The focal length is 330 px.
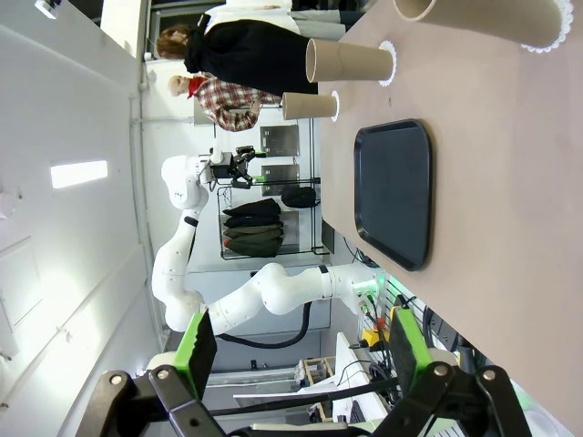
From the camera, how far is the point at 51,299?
2.07 m

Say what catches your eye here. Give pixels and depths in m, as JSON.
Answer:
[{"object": "clothes rack", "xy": [253, 228], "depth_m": 4.211}]

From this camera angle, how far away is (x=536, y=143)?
28.1cm

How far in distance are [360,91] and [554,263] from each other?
0.64 metres

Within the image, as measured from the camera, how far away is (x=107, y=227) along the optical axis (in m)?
3.15

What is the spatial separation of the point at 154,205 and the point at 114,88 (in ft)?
5.62

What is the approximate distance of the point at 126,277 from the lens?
11.538 feet

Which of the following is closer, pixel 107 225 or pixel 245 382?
pixel 107 225

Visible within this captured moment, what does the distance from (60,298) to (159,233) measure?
2298mm

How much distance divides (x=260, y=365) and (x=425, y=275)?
14.708 ft

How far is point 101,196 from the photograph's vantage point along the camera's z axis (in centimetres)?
305.0

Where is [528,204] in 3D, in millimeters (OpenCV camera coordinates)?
(282, -27, 307)

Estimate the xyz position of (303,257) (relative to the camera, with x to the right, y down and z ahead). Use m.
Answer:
(0.285, 0.389, 4.455)

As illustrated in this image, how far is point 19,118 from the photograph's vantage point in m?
1.71

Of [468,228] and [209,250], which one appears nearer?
[468,228]

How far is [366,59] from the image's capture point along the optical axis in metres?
0.55

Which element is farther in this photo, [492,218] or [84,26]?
[84,26]

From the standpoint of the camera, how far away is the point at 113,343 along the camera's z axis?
9.868ft
